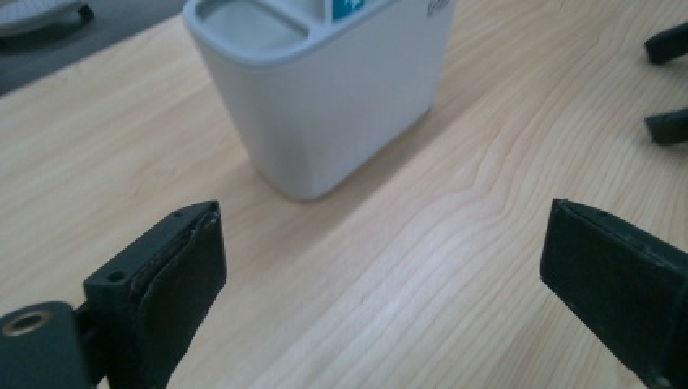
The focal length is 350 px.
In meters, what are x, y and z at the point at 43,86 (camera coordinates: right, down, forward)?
(-0.271, -0.097, 0.314)

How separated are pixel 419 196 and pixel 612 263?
16.2 cm

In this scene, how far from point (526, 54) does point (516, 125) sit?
3.58 inches

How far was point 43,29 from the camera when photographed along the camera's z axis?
1452 millimetres

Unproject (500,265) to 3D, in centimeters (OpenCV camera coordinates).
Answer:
(9.2, 4.1, 20.6)

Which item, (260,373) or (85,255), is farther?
(85,255)

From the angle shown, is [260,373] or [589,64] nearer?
[260,373]

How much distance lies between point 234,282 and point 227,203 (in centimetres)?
5.7

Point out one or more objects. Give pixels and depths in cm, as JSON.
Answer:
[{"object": "holder", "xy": [325, 98], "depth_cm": 17.4}]

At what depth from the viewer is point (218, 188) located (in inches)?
9.65

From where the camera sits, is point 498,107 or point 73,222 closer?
point 73,222

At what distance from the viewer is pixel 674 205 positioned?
0.730 feet

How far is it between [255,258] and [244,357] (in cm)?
5.6

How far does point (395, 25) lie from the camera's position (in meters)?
0.17

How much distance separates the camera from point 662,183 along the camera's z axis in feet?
0.76

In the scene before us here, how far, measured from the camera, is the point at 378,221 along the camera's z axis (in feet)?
0.74

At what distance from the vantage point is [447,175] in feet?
0.80

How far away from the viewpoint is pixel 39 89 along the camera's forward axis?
31.1cm
